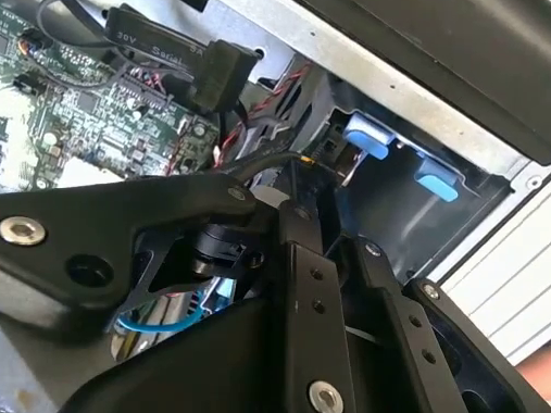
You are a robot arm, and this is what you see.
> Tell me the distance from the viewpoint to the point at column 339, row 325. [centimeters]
8.3
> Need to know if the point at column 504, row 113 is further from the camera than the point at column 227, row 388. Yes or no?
Yes
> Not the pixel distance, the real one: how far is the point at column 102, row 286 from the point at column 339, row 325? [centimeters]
4.3
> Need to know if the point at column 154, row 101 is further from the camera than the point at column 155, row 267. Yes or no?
Yes
